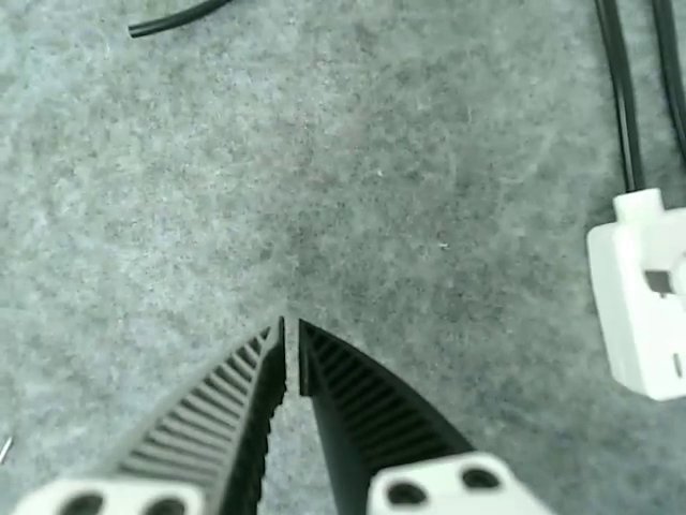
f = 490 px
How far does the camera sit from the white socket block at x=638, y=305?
It's about 11.6 cm away.
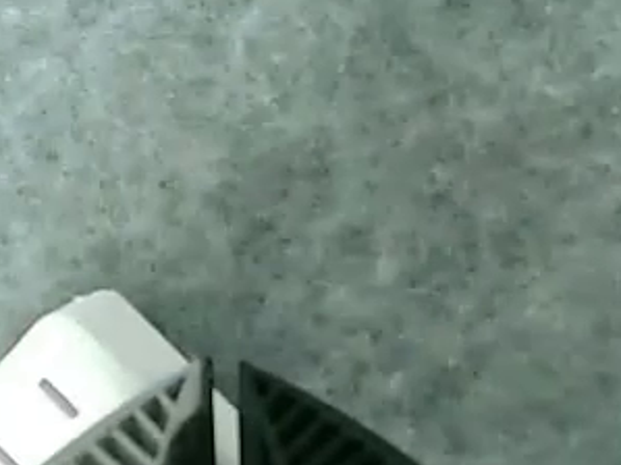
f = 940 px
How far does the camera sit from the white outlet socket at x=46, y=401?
It's about 13.0 cm away.
